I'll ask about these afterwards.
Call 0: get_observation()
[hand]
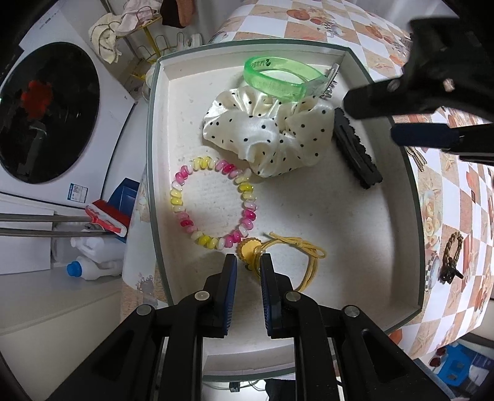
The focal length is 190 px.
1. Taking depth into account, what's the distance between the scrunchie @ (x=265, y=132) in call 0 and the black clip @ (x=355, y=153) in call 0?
They're about 0.091 meters apart.
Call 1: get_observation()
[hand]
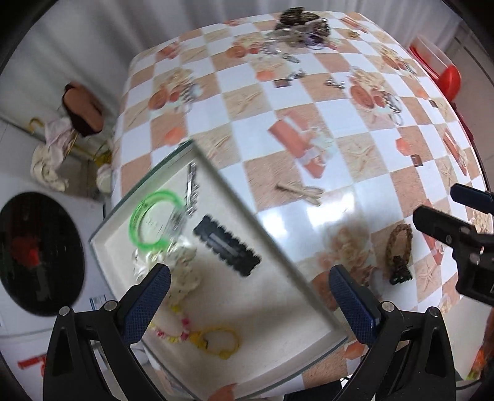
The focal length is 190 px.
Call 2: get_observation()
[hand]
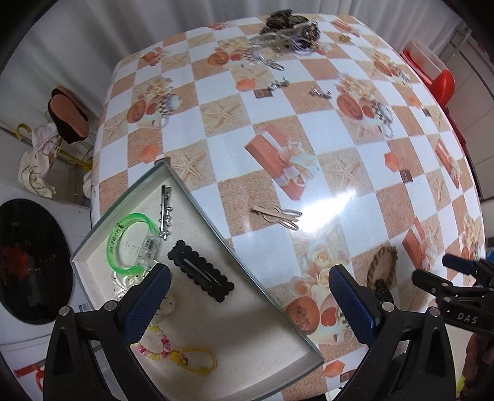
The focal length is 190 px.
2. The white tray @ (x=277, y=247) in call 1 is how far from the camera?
Estimated at 0.194 meters.
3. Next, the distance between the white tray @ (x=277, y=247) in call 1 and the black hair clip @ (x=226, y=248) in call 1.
Just about 0.056 meters.
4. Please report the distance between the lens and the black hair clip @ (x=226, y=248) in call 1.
It's roughly 0.206 meters from the lens.
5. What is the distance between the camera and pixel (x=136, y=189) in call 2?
0.195 meters.
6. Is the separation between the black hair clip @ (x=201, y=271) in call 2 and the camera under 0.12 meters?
no
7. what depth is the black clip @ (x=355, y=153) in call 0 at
I'd say 0.145 meters.
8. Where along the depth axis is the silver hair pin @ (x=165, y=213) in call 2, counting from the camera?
Close to 0.209 meters.
